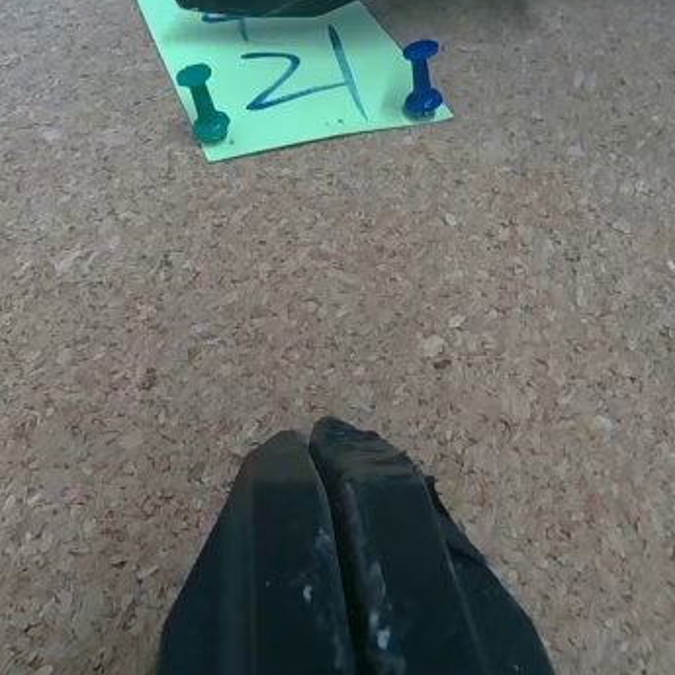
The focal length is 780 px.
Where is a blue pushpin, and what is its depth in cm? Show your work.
Pixel: (421, 100)
Opposite edges: (423, 40), (423, 118)
Apparent size = 118 - 40 = 78 px
Real size ≈ 1.5 cm
Depth = focal length × real size / apparent size = 780 × 1.5 / 78 = 15.0 cm
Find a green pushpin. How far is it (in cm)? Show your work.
Pixel: (214, 124)
Opposite edges: (191, 65), (216, 141)
Apparent size = √((216 - 191)² + (141 - 65)²) = 80 px
Real size ≈ 1.5 cm
Depth = focal length × real size / apparent size = 780 × 1.5 / 80 = 14.6 cm
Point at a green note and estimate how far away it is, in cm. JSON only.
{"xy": [292, 79], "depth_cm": 16.4}
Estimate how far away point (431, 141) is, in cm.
15.2
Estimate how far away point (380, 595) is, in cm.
6.3
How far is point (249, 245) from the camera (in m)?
0.13
